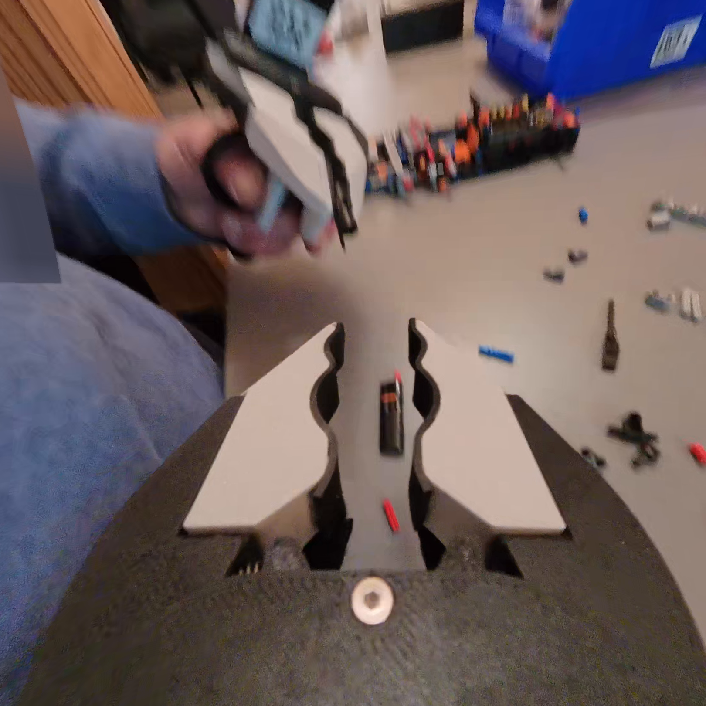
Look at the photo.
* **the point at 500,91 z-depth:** 44.6 centimetres.
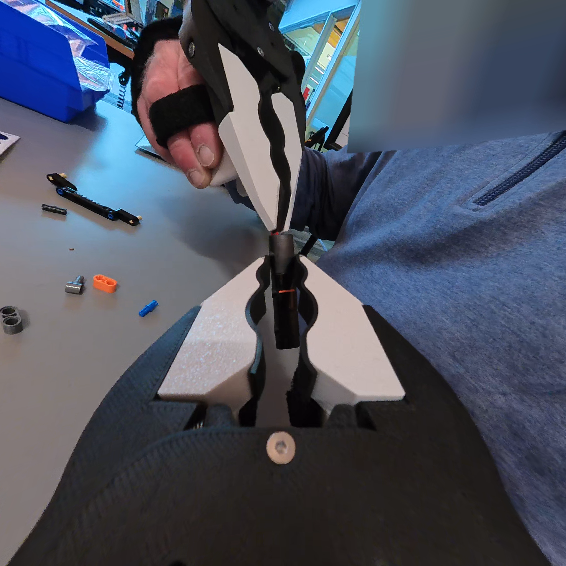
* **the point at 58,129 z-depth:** 32.2 centimetres.
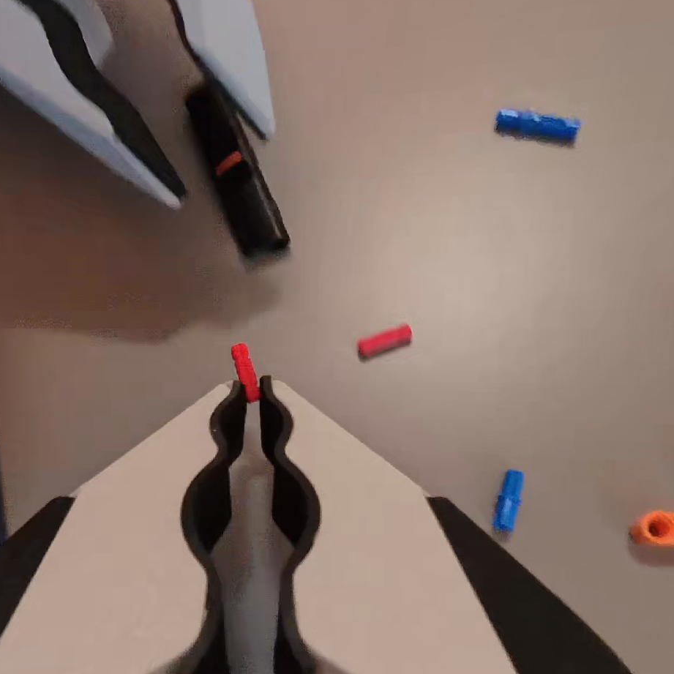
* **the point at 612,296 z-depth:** 18.1 centimetres.
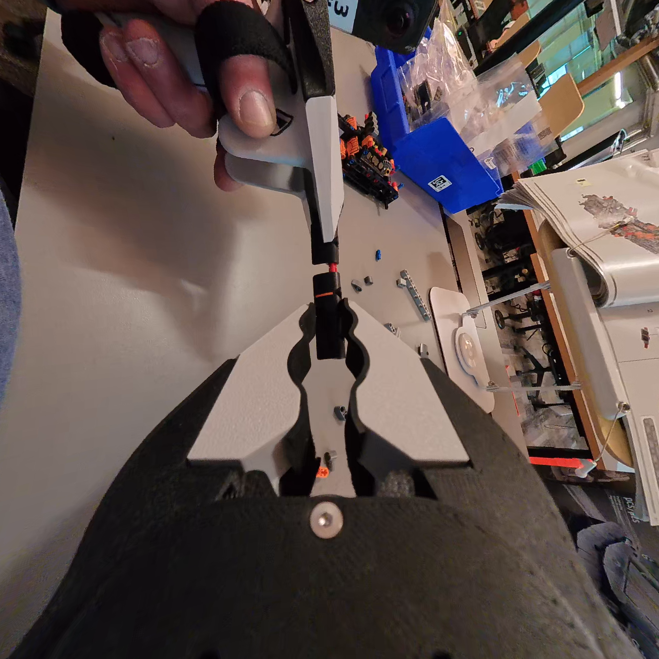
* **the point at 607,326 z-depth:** 33.4 centimetres.
